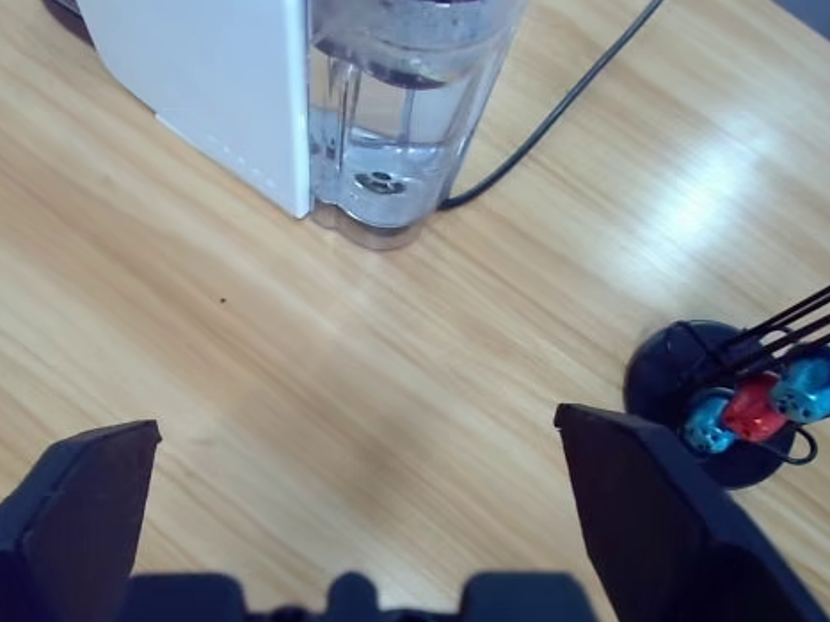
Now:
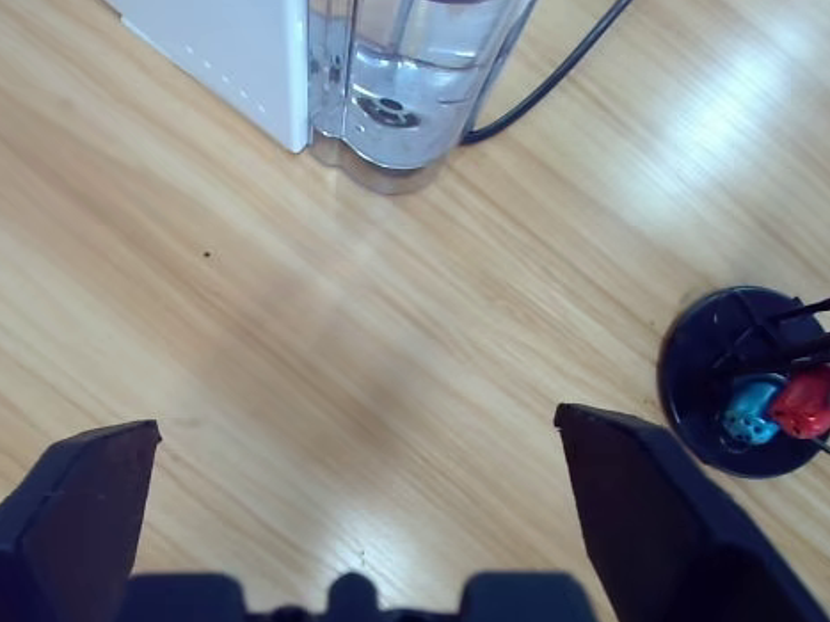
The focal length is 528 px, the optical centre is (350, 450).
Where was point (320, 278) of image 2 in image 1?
[321, 319]
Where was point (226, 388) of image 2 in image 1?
[237, 412]
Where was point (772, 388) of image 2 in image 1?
[724, 401]
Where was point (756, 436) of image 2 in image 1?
[714, 444]
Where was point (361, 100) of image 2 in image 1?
[357, 175]
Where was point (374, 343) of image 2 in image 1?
[368, 373]
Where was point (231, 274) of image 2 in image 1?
[244, 316]
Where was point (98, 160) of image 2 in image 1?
[133, 226]
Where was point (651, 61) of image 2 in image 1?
[600, 141]
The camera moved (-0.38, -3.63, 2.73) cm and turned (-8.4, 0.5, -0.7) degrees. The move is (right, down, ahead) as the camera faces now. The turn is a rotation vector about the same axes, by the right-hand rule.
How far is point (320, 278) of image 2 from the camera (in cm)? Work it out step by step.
Match in image 1: (321, 319)
Lens distortion: small
Without the rotation = (321, 319) rotated by (8.4, -0.5, 0.7) degrees = (317, 233)
Disparity in y = 233 - 278 = -45 px
Pixels from centre = 233 - 450 = -217 px
Depth = (focal length × move down - pixels from centre × move ahead) / disparity = (528 × (-3.63) - (-217) × 2.73) / (-45) = (-1916.64 - (-592.41)) / (-45) = -1324.23 / (-45) = 29.4 cm
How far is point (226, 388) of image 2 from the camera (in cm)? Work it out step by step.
Match in image 1: (237, 412)
Lens distortion: small
Without the rotation = (237, 412) rotated by (8.4, -0.5, 0.7) degrees = (231, 331)
Disparity in y = 331 - 388 = -57 px
Pixels from centre = 331 - 450 = -119 px
Depth = (focal length × move down - pixels from centre × move ahead) / disparity = (528 × (-3.63) - (-119) × 2.73) / (-57) = (-1916.64 - (-324.87)) / (-57) = -1591.77 / (-57) = 27.9 cm
